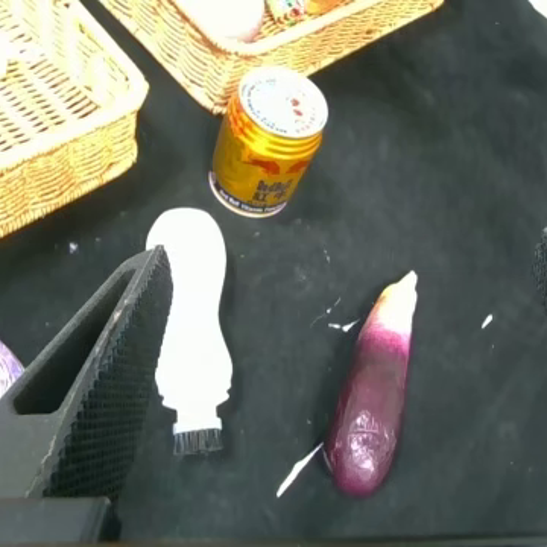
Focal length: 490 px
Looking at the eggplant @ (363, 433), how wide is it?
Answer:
Just about 3.5 cm.
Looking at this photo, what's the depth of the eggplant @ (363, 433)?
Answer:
Roughly 28.0 cm.
